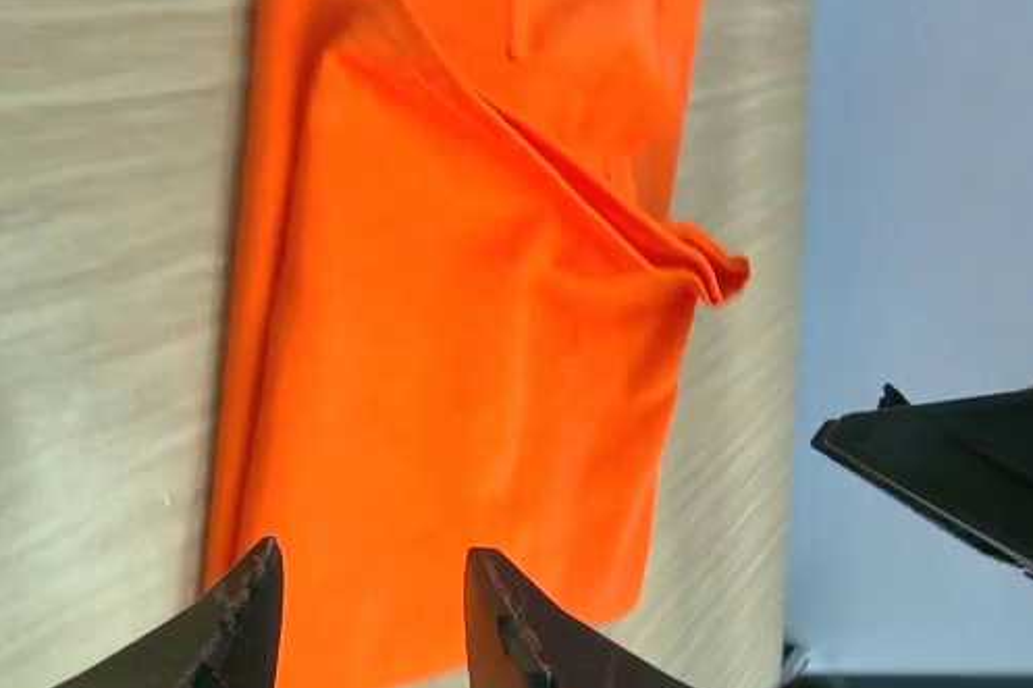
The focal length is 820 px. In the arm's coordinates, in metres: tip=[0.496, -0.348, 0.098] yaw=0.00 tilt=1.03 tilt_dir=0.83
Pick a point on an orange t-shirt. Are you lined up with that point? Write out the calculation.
Orange t-shirt: at (470, 287)
Spot straight below the gripper: (131, 492)
Offset right in the picture ≈ 0.113 m
Offset up in the picture ≈ 0.051 m
Picture right, in the arm's axes = (cos(yaw), sin(yaw)) = (cos(0.00), sin(0.00)) = (1.000, 0.000)
Picture up, in the arm's axes = (-sin(yaw), cos(yaw)) = (0.000, 1.000)
Move = offset right × picture right + offset up × picture up = 0.113 × (1.000, 0.000) + 0.051 × (0.000, 1.000) = (0.113, 0.051) m
Target = tip + move = (0.496, -0.348) + (0.113, 0.051) = (0.609, -0.297) m
Distance to move = √(0.113² + 0.051²) = 0.124 m
Lined up (within 0.02 m)? 0.124 ≥ 0.02, so no
